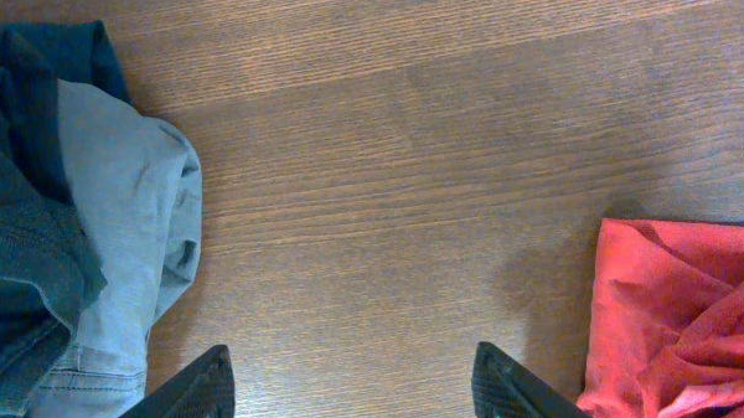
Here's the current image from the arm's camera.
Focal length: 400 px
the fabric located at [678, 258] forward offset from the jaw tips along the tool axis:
13.7 cm.
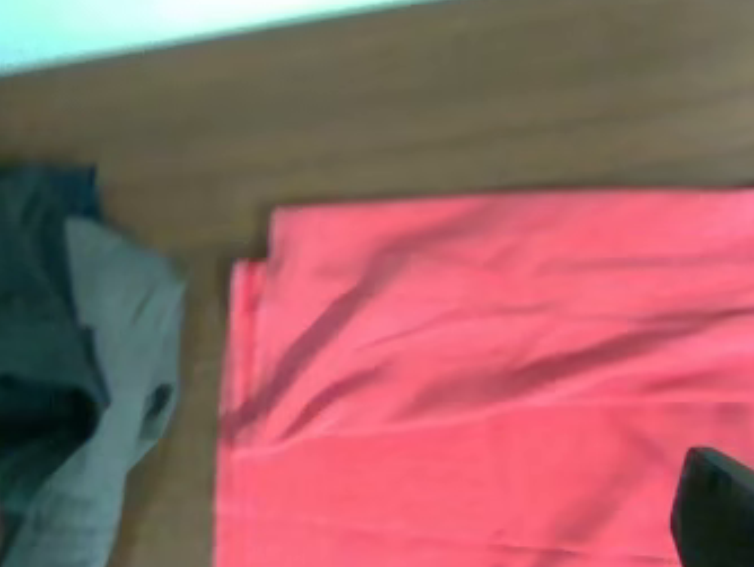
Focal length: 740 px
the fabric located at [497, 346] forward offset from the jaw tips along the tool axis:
30.7 cm.
